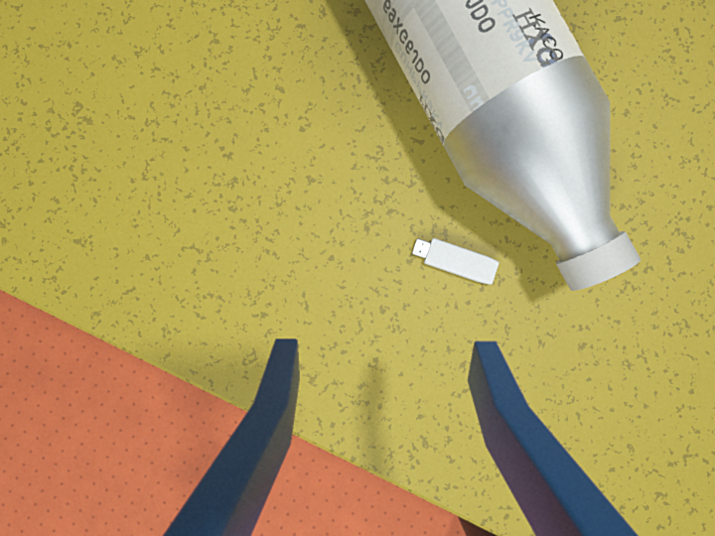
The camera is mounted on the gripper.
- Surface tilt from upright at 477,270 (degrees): 90°
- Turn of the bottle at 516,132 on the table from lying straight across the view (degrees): 63°
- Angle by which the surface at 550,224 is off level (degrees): 60°
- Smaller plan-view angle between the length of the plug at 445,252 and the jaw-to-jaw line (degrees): 18°
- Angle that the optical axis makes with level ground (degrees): 86°
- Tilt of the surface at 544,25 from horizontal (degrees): 21°
